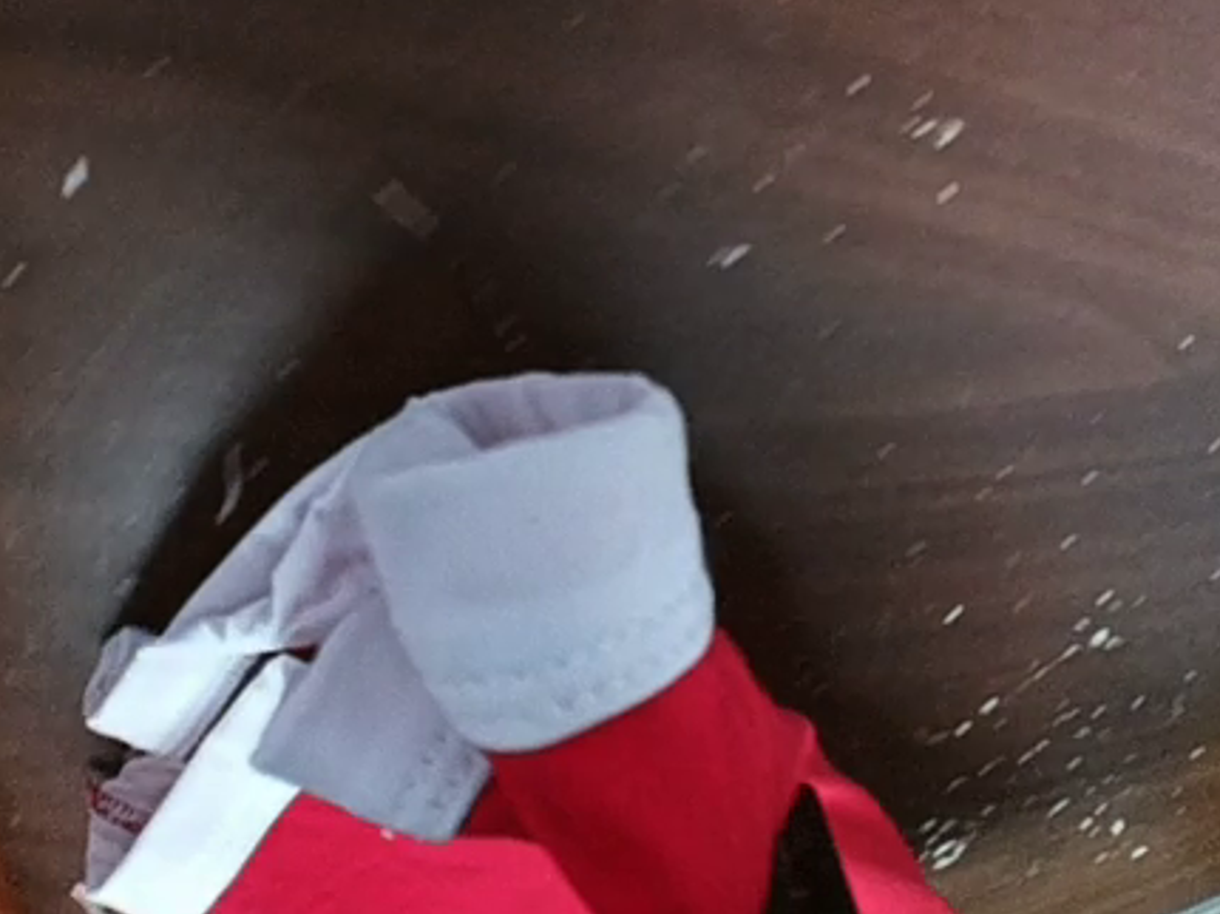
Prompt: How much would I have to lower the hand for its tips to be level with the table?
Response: 0.101 meters

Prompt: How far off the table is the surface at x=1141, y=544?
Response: 0.000 meters

